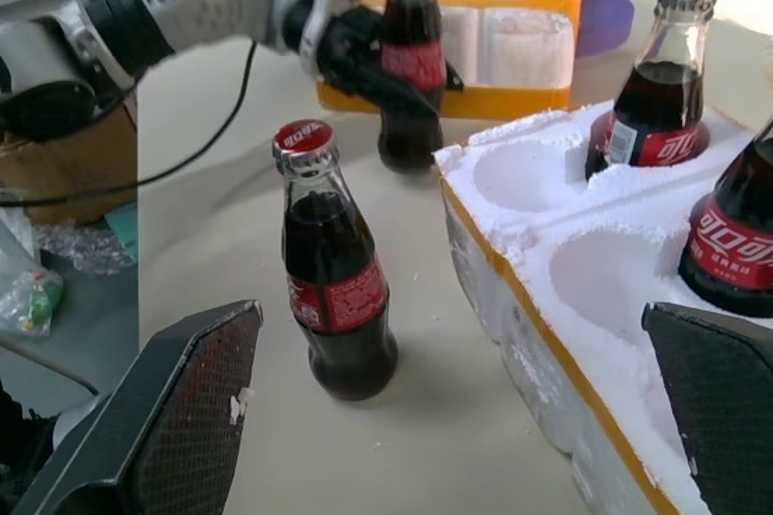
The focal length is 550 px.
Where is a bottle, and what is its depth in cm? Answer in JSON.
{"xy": [338, 287], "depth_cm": 27.3}
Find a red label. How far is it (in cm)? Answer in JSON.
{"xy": [751, 259], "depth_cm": 24.5}
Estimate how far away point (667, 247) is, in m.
0.279
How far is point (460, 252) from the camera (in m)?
0.355
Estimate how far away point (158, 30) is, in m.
0.424
